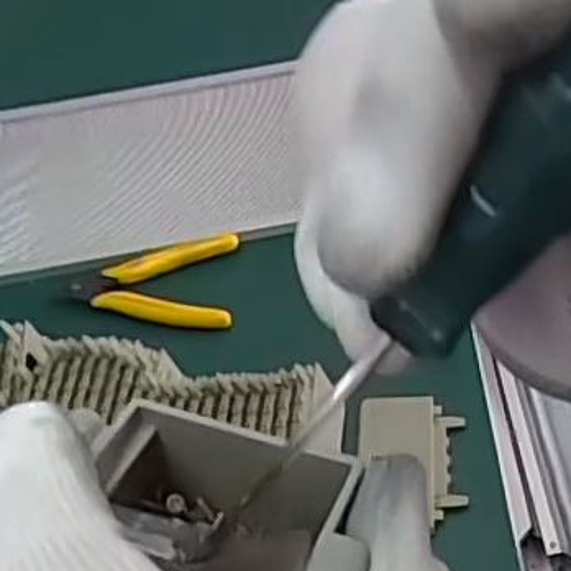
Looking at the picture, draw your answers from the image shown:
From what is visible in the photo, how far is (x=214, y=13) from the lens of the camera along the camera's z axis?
4.377 ft

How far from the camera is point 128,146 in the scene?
817mm

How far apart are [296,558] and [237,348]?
49.6 centimetres

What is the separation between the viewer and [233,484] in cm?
21.1

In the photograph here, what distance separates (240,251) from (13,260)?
0.954ft

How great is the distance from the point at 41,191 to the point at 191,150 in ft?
0.423

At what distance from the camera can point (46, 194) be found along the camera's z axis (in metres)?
0.825

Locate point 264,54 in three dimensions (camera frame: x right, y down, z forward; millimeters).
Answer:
(-27, -341, 1446)

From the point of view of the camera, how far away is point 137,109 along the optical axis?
794 mm

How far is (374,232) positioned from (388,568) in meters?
0.074

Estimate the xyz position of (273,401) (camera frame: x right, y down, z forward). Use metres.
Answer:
(-0.006, 0.060, 0.482)

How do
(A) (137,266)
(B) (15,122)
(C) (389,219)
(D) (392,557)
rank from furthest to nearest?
(B) (15,122), (A) (137,266), (D) (392,557), (C) (389,219)

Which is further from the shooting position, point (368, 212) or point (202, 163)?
point (202, 163)

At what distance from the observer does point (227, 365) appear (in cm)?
66.9

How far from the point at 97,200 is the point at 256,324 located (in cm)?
24.5

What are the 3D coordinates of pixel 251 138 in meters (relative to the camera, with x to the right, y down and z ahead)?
(-0.028, -0.130, 0.861)

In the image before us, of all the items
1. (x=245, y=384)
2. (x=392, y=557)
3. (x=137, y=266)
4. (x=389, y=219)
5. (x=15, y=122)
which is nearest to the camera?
(x=389, y=219)

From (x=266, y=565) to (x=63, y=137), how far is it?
67.7 centimetres

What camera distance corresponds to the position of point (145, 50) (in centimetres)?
134.8

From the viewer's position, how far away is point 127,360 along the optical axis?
516 millimetres

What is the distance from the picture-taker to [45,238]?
2.766 ft

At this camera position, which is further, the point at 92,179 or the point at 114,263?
the point at 92,179

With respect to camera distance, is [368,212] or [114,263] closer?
[368,212]
